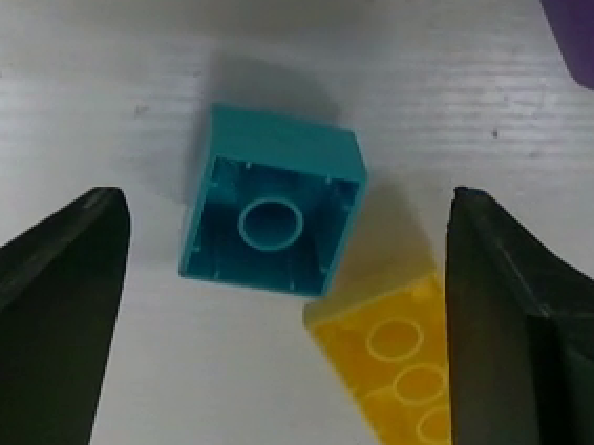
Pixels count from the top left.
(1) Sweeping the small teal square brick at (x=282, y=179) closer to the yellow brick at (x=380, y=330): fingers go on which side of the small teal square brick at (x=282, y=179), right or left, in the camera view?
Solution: left
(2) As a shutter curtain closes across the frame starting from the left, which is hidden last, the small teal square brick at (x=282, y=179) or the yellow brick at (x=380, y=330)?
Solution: the yellow brick
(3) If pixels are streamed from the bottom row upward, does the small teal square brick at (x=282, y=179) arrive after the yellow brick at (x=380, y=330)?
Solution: yes
